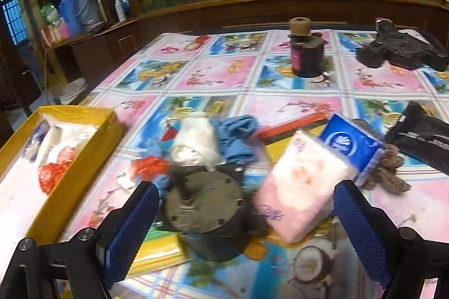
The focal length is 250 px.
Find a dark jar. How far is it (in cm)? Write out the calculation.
Position in the image: (305, 51)
Opposite edges: (290, 57), (324, 54)
Size in the image = √((324 - 290)² + (57 - 54)²) = 34 px
Physical size ≈ 5.3 cm
Depth = focal length × physical size / size in the image = 250 × 5.3 / 34 = 39.0 cm
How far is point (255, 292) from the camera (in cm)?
14.7
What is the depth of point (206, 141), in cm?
21.6
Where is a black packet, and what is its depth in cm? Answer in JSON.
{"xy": [441, 143], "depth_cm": 18.7}
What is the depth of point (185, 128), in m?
0.233
